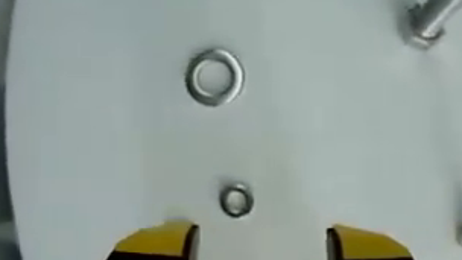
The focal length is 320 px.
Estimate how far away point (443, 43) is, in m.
0.198
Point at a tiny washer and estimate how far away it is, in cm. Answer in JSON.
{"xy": [208, 98], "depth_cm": 19.0}
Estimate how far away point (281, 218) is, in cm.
17.0
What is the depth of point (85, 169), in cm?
18.0
